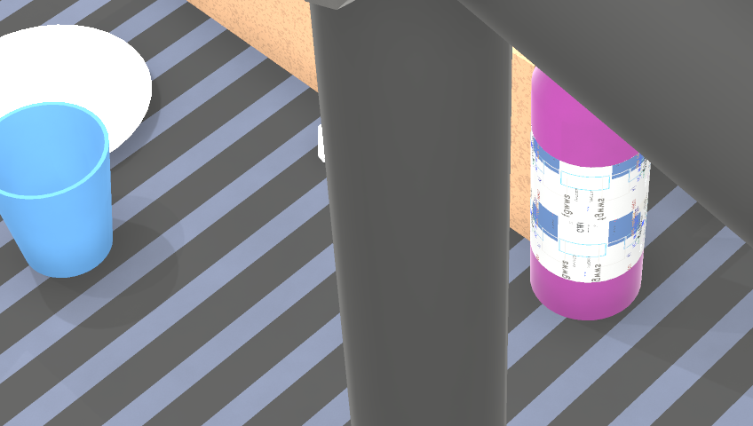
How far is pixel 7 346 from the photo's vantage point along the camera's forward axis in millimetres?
1236

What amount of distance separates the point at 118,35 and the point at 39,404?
359mm

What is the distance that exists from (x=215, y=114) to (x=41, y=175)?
15.3 cm

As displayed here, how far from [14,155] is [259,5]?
9.01 inches

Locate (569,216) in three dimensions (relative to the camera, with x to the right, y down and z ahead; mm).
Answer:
(122, 2, 1148)

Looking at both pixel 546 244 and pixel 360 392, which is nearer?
pixel 360 392

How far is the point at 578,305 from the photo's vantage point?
1211 mm

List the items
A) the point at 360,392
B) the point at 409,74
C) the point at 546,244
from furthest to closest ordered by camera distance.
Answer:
the point at 546,244 > the point at 360,392 > the point at 409,74

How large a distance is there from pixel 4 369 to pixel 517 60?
401 millimetres

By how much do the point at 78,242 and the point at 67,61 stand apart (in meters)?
0.221

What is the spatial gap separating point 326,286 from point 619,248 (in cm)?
21.0

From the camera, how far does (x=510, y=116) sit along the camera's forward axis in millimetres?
639

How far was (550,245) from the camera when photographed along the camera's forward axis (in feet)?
3.875

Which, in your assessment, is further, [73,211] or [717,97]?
[73,211]

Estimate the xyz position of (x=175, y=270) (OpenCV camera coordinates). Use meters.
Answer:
(-0.141, 0.040, 1.273)

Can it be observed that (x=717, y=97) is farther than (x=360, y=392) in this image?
No

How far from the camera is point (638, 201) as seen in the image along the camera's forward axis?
1154mm

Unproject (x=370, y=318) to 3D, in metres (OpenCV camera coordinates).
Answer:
(-0.002, 0.040, 0.686)

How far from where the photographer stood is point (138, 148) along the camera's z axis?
1355 mm

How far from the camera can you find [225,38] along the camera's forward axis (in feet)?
4.692

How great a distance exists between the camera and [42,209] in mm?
1203

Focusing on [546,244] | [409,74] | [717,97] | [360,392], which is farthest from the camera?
[546,244]

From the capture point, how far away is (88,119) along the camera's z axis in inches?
49.08
